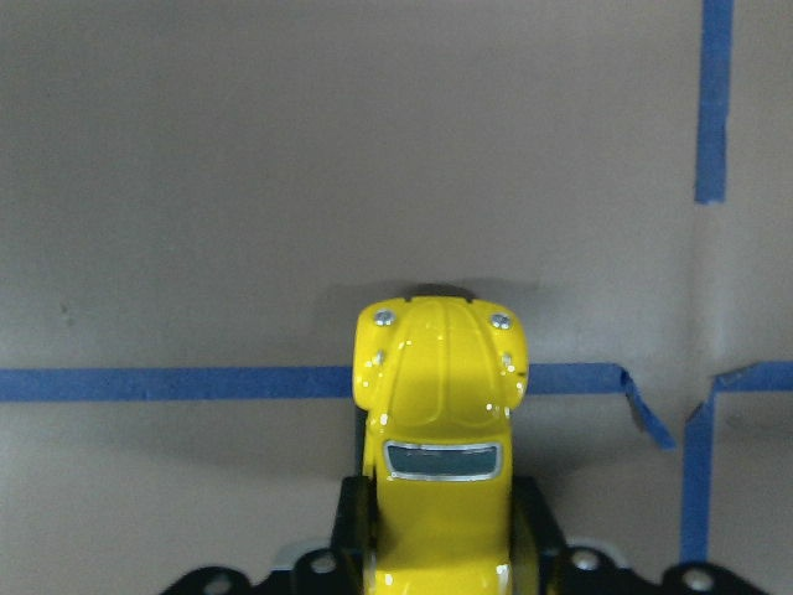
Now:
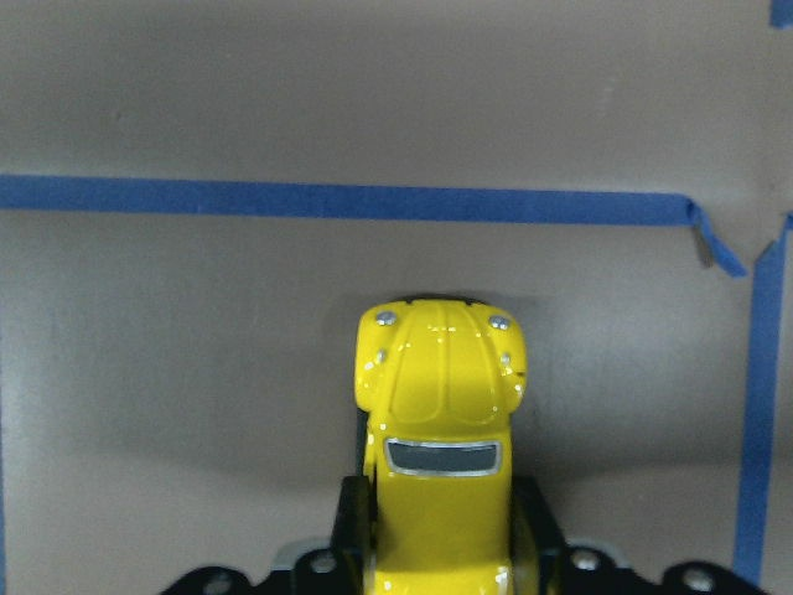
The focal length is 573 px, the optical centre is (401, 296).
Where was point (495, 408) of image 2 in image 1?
moved
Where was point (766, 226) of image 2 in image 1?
[695, 390]
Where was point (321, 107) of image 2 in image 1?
[264, 294]
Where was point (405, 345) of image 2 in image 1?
moved
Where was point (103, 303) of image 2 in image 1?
[54, 488]
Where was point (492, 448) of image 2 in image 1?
moved
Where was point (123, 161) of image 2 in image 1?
[70, 352]
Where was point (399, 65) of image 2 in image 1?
[339, 252]
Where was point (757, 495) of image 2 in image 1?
out of view
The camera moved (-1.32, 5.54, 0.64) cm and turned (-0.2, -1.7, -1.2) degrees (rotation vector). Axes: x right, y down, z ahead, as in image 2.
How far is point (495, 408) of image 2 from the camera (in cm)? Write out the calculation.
Same point in image 1: it moved, so can't triangulate
Depth by eye ≈ 14.5 cm
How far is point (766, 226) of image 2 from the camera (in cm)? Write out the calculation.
Same point in image 1: (695, 390)
Lens distortion: small
Corrected for the turn = (695, 390) rotated by (0.2, 1.7, 1.2) degrees = (715, 396)
Disparity in y = 396 − 226 = 170 px
Pixels from centre = 396 − 296 = 100 px
Depth = (focal length × move down − pixels from centre × move ahead) ÷ disparity = (573 × 5.54 − 100 × 0.64) ÷ 170 = (3174.42 − 64) ÷ 170 = 3110.42 ÷ 170 = 18.3 cm
